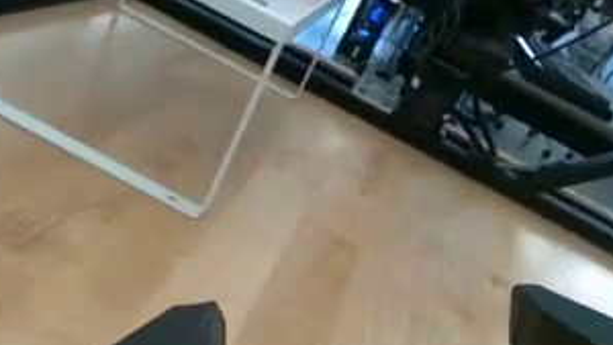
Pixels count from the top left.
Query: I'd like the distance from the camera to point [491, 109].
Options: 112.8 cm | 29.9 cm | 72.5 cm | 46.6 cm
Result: 112.8 cm
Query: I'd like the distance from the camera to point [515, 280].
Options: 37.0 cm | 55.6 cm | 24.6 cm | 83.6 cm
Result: 55.6 cm
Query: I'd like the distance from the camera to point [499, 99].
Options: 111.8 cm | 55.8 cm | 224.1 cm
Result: 111.8 cm
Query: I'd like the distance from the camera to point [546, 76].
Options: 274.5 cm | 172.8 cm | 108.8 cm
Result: 108.8 cm
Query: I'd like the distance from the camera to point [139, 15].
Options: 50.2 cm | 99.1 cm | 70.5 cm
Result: 70.5 cm
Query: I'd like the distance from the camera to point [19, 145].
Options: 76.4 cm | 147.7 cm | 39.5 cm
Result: 39.5 cm
